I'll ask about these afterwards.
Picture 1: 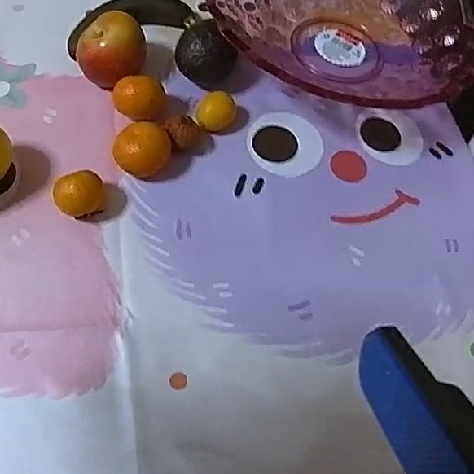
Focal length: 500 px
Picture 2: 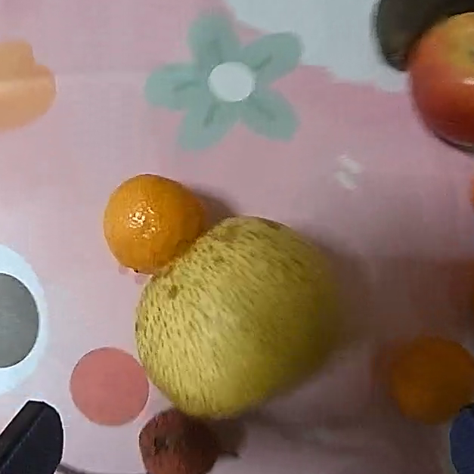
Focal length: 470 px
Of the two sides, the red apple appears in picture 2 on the right.
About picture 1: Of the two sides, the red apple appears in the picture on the left.
